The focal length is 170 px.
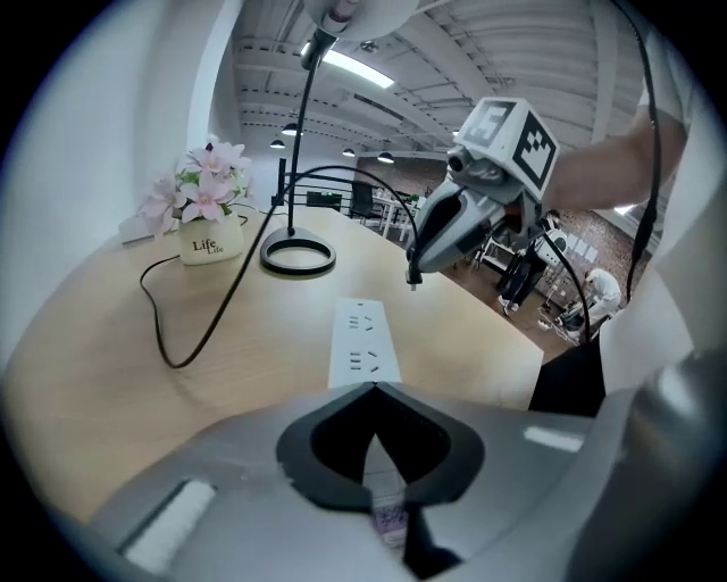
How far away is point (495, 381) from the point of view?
16.3 cm

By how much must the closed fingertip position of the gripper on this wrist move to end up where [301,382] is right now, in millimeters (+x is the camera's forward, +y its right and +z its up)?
(18, -61, -19)

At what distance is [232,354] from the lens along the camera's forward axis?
0.127 metres

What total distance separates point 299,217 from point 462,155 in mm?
567

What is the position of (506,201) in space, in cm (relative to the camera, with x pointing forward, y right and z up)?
(12.1, 13.0, 8.6)

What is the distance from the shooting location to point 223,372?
0.111 m

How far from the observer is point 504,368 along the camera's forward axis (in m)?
0.181

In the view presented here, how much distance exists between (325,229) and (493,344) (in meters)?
0.501

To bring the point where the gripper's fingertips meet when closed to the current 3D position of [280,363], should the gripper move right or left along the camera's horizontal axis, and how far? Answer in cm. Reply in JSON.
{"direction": "left", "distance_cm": 8.3}

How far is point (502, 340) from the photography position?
23.1cm

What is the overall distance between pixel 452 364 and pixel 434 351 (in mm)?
25

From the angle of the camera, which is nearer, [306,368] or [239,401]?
[239,401]

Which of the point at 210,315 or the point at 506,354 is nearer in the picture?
the point at 210,315

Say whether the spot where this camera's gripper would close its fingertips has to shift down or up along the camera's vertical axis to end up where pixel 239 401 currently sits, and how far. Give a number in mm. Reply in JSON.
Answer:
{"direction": "down", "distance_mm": 28}

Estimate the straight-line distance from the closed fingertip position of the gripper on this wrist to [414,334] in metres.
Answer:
0.108

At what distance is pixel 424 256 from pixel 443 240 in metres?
0.026

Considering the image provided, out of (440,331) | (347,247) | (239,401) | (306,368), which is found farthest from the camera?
(347,247)

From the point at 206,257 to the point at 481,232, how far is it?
386 mm

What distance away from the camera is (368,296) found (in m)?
0.250

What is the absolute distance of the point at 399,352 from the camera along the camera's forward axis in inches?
6.88

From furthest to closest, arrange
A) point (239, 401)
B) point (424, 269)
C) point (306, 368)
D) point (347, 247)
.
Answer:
point (347, 247), point (424, 269), point (306, 368), point (239, 401)

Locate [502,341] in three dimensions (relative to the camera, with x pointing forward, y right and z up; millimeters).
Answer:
(229, 221, -77)

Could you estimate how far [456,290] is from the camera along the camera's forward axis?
0.344 m

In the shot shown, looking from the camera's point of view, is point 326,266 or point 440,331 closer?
point 440,331

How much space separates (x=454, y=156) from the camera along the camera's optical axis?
0.448 ft

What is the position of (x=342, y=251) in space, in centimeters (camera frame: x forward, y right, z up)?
(37.3, -5.1, 9.4)

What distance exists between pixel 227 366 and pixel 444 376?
20.6 cm
